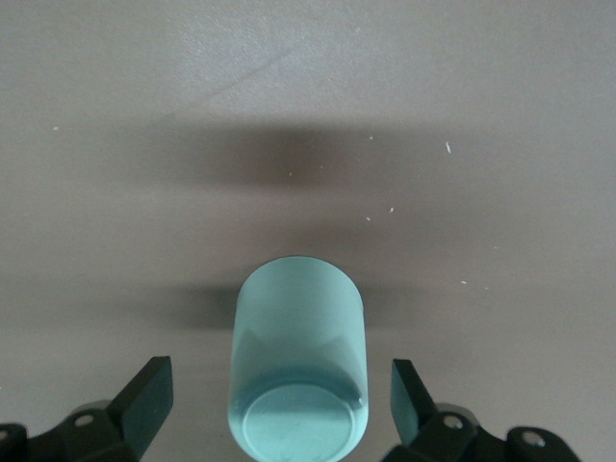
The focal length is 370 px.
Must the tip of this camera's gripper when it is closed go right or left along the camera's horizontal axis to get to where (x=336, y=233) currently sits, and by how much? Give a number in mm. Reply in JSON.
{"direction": "right", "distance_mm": 25}

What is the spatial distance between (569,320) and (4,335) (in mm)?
345

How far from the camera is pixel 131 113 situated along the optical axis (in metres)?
0.18

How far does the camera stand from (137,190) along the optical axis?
19.4 cm

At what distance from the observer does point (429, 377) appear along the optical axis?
9.48 inches

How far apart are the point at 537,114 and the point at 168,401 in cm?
21.6

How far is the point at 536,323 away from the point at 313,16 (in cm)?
21.6

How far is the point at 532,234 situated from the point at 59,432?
228 millimetres

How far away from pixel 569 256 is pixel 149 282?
9.53 inches

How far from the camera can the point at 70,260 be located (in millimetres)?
207

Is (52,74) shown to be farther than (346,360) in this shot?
Yes

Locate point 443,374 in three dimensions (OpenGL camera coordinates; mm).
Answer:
(86, -92, -240)

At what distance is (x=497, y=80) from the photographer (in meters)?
0.18

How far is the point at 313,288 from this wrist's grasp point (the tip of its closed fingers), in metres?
0.04

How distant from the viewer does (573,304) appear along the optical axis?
0.23 meters

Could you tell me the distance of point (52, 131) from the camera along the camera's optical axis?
183mm

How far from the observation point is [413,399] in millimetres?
118

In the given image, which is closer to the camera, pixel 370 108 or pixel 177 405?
pixel 370 108

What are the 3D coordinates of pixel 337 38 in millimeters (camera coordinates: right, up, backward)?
(12, 90, -172)

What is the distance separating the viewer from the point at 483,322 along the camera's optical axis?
227 mm

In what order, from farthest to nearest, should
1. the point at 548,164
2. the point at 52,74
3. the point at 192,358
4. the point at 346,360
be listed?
the point at 192,358
the point at 548,164
the point at 52,74
the point at 346,360

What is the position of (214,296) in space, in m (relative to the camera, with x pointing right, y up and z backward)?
(-0.056, -0.038, -0.217)

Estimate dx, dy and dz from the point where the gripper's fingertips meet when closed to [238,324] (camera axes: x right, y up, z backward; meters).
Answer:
(-0.025, 0.014, -0.022)

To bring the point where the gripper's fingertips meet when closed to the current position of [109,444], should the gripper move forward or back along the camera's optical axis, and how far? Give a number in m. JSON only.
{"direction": "back", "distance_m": 0.068}

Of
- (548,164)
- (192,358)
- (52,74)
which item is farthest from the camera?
(192,358)

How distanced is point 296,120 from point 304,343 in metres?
0.11
